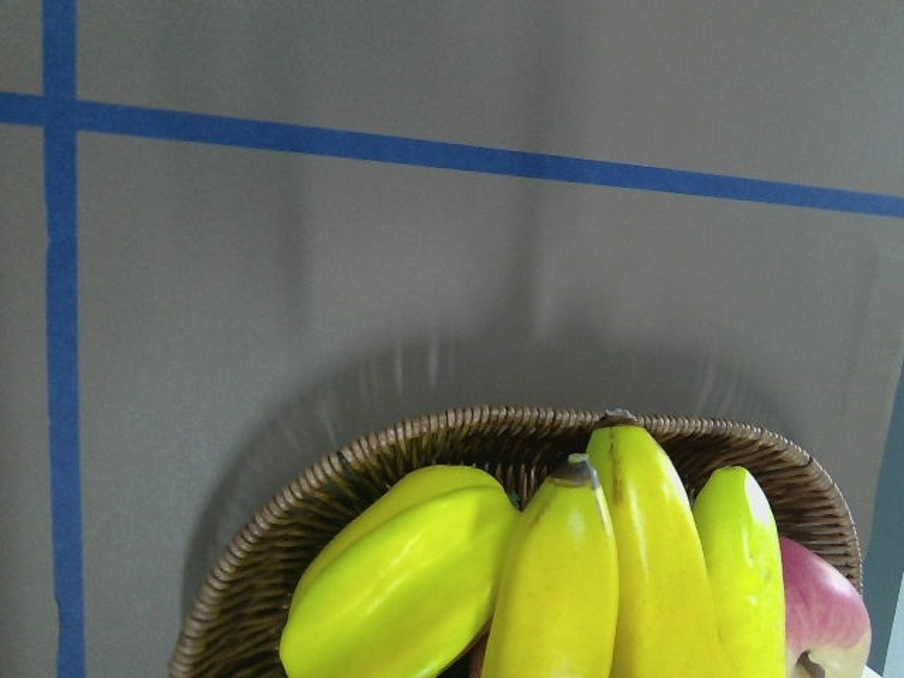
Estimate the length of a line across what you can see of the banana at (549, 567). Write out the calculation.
Real size ≈ 3.5 cm
Edge pixels: (505, 562), (617, 577)
Size in pixels = √((617 - 505)² + (577 - 562)²) = 113 px
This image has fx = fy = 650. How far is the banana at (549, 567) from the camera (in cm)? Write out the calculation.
Depth = focal length · real size / size in pixels = 650 · 3.5 / 113 = 20.1 cm
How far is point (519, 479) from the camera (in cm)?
29.1
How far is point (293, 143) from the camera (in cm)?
24.4
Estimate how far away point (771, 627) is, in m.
0.23
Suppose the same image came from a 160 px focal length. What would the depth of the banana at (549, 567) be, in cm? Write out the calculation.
Depth = focal length · real size / size in pixels = 160 · 3.5 / 113 = 5.0 cm
